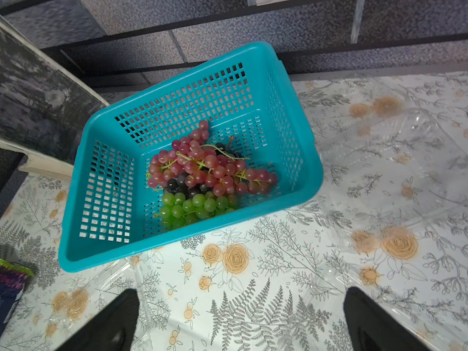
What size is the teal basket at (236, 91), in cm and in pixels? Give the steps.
Physical span ~ 35.2 cm
Edges: (70, 189), (304, 114)
Span in the image = sqrt((304 - 70)**2 + (189 - 114)**2) = 246 px
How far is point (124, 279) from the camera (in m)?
0.357
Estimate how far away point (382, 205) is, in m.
0.288
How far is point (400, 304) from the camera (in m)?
0.243
